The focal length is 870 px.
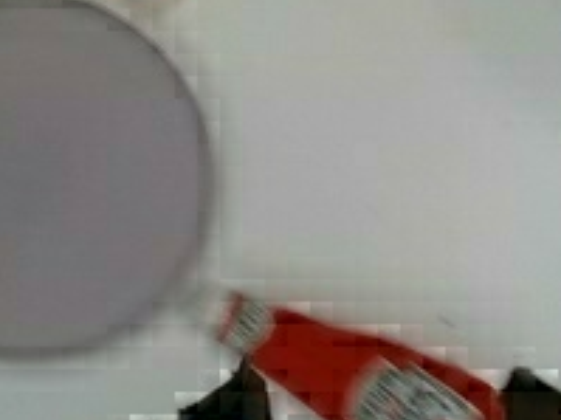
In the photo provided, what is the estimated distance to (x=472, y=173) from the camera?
0.610 metres

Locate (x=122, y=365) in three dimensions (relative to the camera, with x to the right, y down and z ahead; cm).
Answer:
(-10.6, 10.4, 57.6)

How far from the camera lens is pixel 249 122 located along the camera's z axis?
0.595 m

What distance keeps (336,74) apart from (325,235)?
0.111 metres

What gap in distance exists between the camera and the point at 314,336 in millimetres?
545

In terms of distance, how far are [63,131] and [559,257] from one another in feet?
1.144

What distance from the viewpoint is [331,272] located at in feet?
1.951

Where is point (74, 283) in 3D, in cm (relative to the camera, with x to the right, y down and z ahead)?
(-13.8, 4.9, 57.3)

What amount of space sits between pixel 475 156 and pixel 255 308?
0.605 feet

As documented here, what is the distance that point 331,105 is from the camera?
23.74 inches

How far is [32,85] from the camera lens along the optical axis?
1.872 feet

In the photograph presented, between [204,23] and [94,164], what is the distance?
0.399ft

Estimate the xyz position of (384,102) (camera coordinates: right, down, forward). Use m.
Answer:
(0.071, -0.073, 0.607)

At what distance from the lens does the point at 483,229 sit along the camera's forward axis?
0.608 meters

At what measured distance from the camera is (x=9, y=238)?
22.35 inches

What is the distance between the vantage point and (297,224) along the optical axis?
23.39 inches

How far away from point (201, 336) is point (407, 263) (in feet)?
0.489

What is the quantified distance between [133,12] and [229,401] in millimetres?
483
